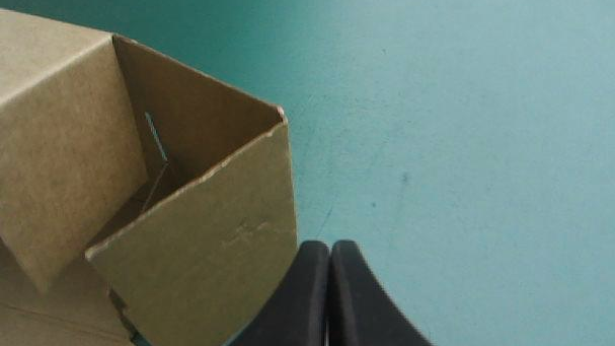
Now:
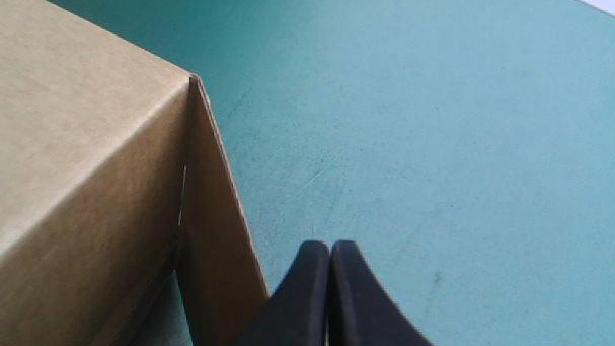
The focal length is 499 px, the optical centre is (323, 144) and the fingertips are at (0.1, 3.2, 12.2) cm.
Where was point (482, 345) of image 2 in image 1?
[452, 220]
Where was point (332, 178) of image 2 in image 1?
[304, 122]
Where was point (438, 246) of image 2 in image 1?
[402, 154]
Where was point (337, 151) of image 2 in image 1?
[305, 101]
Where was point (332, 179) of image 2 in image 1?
[304, 122]
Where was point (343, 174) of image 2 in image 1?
[313, 117]
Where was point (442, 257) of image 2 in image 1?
[407, 162]
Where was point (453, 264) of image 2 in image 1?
[417, 165]
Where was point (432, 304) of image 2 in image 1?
[403, 198]
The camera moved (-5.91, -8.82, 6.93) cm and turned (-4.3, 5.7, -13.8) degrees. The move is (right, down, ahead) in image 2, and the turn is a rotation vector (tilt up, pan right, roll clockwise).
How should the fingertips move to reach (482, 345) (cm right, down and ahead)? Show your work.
Match in image 1: (452, 220)
Lens distortion: small
Corrected for the turn = (452, 220) rotated by (4.3, -5.7, 13.8) degrees = (383, 203)
Parallax in y = 203 - 345 = -142 px
Pixels from centre = 203 - 144 = 59 px
Depth = (focal length * move down - pixels from centre * move ahead) / parallax = (499 * (-8.82) - 59 * 6.93) / (-142) = (-4401.18 - 408.87) / (-142) = -4810.05 / (-142) = 33.9 cm
Right of the camera: about 10.7 cm
Down from the camera: about 13.5 cm
From the fingertips = (right, down, depth) - fingertips = (10.7, 13.5, 33.9) - (0.1, 3.2, 12.2) = (10.6, 10.3, 21.7) cm
If I closed now, would that point be between the fingertips? no
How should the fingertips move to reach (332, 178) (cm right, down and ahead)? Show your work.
Match in image 1: (304, 122)
Lens distortion: small
Corrected for the turn = (304, 122) rotated by (4.3, -5.7, 13.8) degrees = (265, 74)
Parallax in y = 74 - 178 = -104 px
Pixels from centre = 74 - 144 = -70 px
Depth = (focal length * move down - pixels from centre * move ahead) / parallax = (499 * (-8.82) - (-70) * 6.93) / (-104) = (-4401.18 - (-485.1)) / (-104) = -3916.08 / (-104) = 37.7 cm
Right of the camera = (x - centre x) * depth / focal length = (332 - 323) * 37.7 / 499 = 0.7 cm
Down from the camera = (y - centre y) * depth / focal length = (178 - 144) * 37.7 / 499 = 2.6 cm
From the fingertips = (right, down, depth) - fingertips = (0.7, 2.6, 37.7) - (0.1, 3.2, 12.2) = (0.6, -0.6, 25.5) cm
If I closed now, would that point be between the fingertips? no
